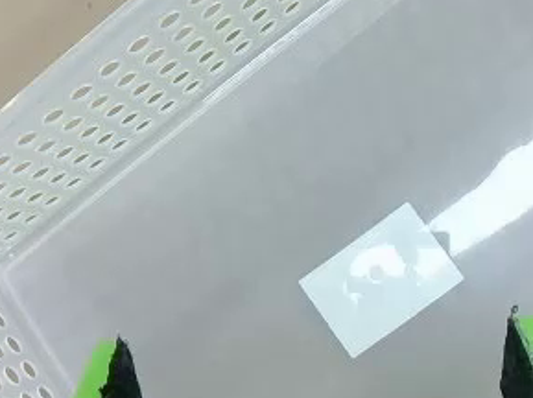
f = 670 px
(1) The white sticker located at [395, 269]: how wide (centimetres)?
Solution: 3.5 centimetres
